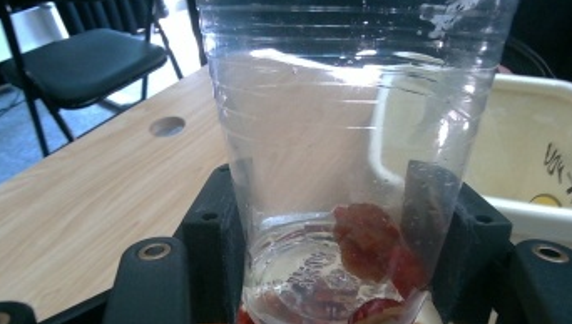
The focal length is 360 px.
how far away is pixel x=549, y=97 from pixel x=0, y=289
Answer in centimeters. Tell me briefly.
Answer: Approximately 50.4 cm.
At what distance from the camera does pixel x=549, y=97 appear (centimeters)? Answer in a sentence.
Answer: That's 29.3 cm.
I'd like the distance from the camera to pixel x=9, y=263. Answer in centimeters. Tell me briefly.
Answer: Estimated at 35.0 cm.
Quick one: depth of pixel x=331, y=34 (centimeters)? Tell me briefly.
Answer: 6.2 cm, roughly.
